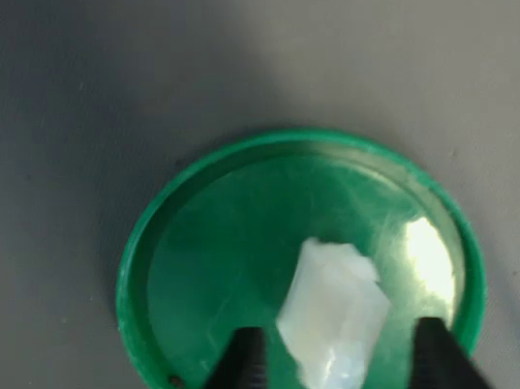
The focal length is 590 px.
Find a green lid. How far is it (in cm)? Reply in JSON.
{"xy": [209, 258], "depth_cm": 13.8}
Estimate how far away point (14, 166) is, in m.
0.130
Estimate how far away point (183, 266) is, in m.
0.139
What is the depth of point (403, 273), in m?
0.142
